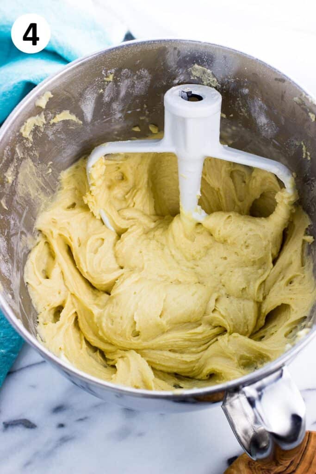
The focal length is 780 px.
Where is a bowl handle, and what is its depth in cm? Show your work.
Pixel: (266, 414)
Edge pixels: (243, 448), (291, 378)
Apparent size = √((291 - 243)² + (448 - 378)²) = 85 px
Real size ≈ 5.5 cm
Depth = focal length · real size / apparent size = 780 · 5.5 / 85 = 50.5 cm
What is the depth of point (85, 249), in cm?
68.0
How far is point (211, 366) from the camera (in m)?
0.616
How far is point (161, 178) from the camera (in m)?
0.730
